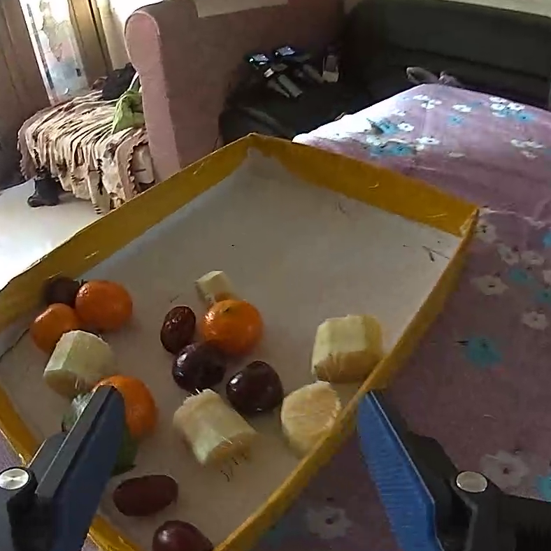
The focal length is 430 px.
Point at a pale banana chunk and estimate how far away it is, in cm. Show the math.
Location: (349, 343)
Endpoints: (347, 315), (347, 382)
Apparent size = 382 - 315 = 67 px
True size ≈ 3.5 cm
Depth = focal length · true size / apparent size = 430 · 3.5 / 67 = 22.5 cm
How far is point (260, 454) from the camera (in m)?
0.203
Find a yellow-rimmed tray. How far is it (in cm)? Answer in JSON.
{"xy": [314, 233], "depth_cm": 33.1}
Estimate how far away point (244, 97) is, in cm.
131.0
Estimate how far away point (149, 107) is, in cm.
129.9
